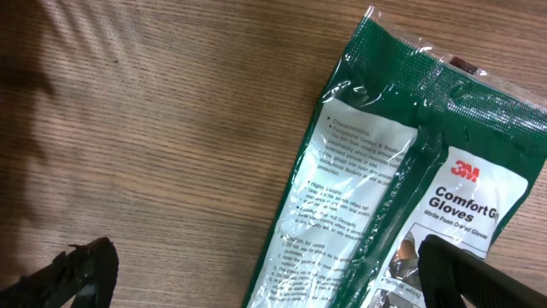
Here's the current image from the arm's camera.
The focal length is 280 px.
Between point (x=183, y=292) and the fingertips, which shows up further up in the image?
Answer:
the fingertips
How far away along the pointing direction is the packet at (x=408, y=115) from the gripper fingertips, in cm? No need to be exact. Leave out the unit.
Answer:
7
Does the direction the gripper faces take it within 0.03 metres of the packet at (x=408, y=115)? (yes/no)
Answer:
no
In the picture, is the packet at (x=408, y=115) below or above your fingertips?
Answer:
above
